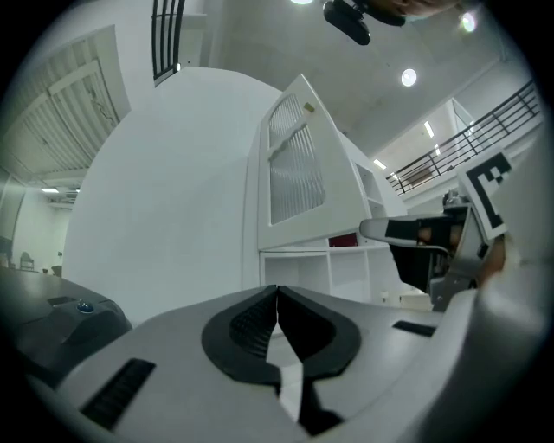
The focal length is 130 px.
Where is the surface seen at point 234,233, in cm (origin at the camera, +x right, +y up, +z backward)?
(-21.0, -6.0, -63.4)

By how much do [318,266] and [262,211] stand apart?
0.34 meters

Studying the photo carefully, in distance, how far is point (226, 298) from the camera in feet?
0.27

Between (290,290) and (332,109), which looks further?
(332,109)

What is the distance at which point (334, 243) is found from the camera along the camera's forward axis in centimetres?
75.7

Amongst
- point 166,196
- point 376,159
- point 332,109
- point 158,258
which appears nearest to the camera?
point 158,258

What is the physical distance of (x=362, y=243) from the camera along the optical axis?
0.72 metres

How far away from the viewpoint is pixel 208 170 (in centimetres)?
67.6

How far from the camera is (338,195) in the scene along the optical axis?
0.678 feet

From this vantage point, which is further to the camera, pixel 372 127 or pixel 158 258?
pixel 372 127

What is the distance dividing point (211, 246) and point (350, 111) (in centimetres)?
613.3

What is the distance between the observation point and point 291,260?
0.68m

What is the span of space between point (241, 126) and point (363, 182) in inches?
44.55

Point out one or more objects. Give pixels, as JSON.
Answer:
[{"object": "door", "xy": [294, 164]}]

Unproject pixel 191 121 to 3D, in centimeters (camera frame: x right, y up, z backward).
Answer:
(-62.6, 74.0, -72.8)

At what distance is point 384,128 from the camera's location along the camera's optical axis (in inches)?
146.99

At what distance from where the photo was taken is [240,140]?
0.83 m

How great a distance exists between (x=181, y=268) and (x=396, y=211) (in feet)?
8.20
